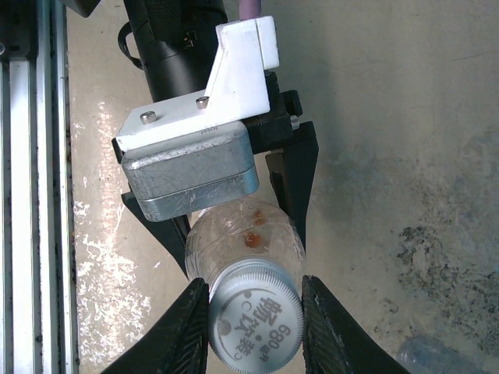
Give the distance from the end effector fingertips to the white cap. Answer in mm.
The white cap is located 11 millimeters from the end effector's fingertips.
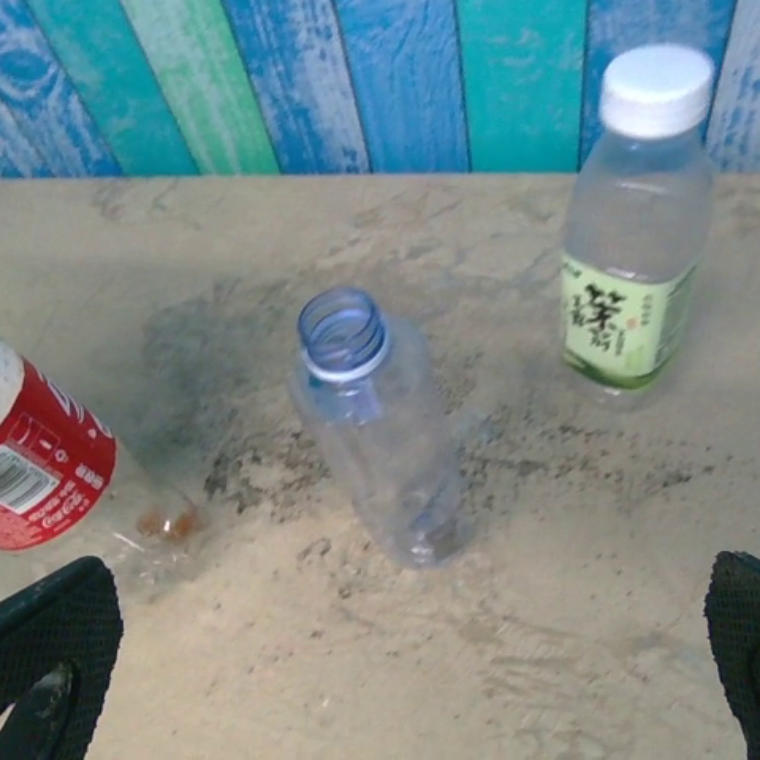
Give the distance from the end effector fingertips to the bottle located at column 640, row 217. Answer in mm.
The bottle located at column 640, row 217 is located 222 millimeters from the end effector's fingertips.
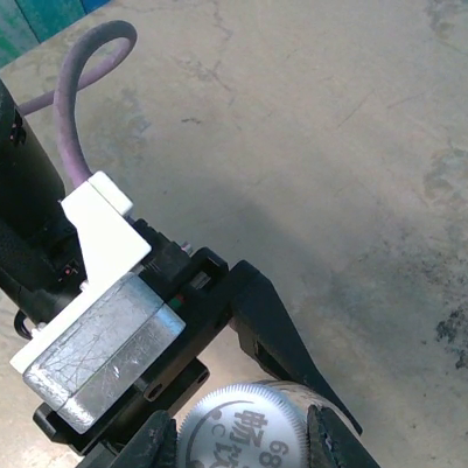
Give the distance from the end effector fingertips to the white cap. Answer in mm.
The white cap is located 7 millimeters from the end effector's fingertips.
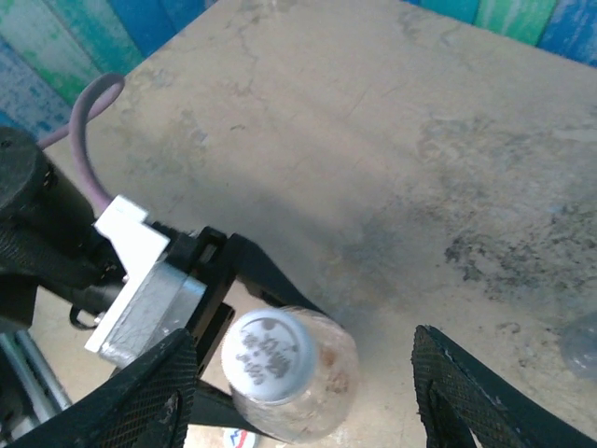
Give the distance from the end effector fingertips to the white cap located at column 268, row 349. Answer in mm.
The white cap located at column 268, row 349 is located 30 millimeters from the end effector's fingertips.
